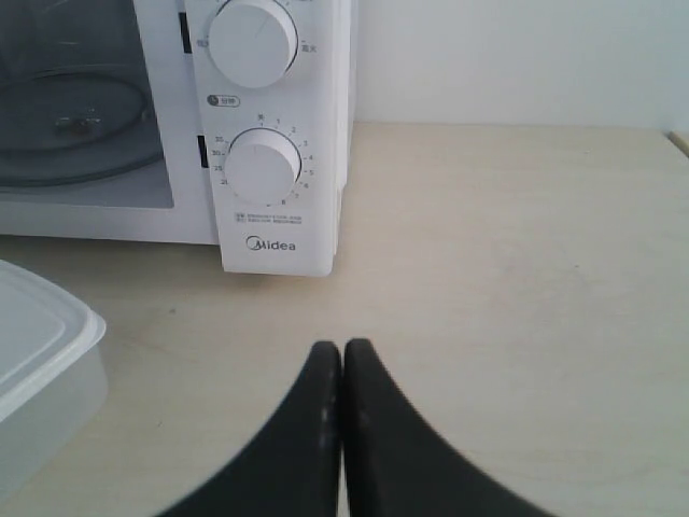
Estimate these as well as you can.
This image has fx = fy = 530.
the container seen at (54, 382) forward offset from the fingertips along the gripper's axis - 13 centimetres
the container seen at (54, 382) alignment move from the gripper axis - left by 15 centimetres and down by 10 centimetres
